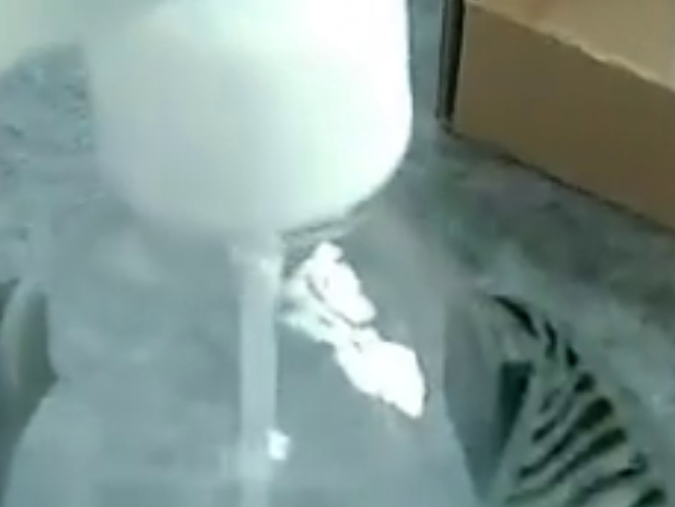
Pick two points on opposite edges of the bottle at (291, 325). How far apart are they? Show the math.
Physical size ≈ 3.9 cm
Edges: (4, 325), (473, 325)
Apparent size = 473 - 4 = 469 px
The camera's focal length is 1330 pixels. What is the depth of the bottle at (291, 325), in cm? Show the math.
Depth = focal length · physical size / apparent size = 1330 · 3.9 / 469 = 11.1 cm
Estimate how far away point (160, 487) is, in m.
0.103
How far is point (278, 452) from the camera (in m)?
0.102
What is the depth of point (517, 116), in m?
0.250
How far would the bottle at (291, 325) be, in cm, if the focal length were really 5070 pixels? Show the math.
Depth = focal length · physical size / apparent size = 5070 · 3.9 / 469 = 42.2 cm
